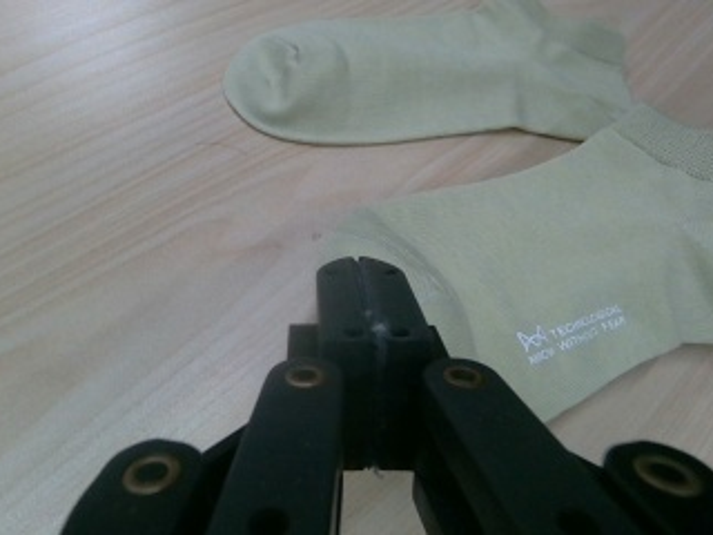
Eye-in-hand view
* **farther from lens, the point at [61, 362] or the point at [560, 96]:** the point at [560, 96]
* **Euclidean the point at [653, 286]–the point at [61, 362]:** 21cm
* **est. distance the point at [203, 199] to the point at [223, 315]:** 5cm
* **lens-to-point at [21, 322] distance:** 14cm
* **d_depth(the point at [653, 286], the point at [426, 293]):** 3cm
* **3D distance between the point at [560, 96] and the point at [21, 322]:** 25cm
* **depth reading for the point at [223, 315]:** 16cm
